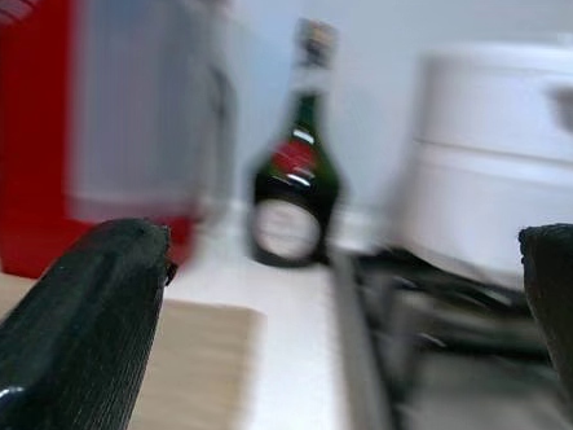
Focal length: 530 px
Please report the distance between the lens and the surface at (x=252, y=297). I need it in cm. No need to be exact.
43 centimetres.
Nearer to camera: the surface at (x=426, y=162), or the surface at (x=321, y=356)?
The surface at (x=321, y=356).
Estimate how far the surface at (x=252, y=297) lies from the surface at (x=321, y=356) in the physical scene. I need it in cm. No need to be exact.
11 centimetres.
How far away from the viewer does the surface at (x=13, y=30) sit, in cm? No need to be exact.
37 centimetres.
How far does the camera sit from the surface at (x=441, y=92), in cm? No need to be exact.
40 centimetres.
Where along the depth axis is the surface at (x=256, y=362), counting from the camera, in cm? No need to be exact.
33 centimetres.
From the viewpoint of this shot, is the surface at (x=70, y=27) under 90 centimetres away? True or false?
True.
